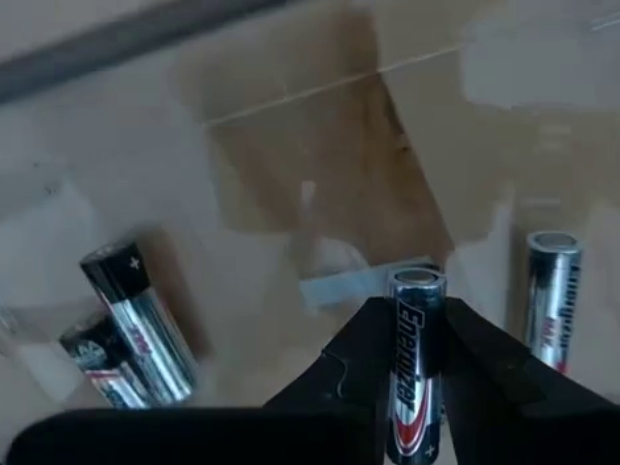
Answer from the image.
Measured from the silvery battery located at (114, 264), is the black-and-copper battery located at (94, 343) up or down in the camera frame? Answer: Down
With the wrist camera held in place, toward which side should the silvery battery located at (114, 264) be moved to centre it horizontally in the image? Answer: Right
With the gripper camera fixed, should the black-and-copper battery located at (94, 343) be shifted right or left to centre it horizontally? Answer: Right
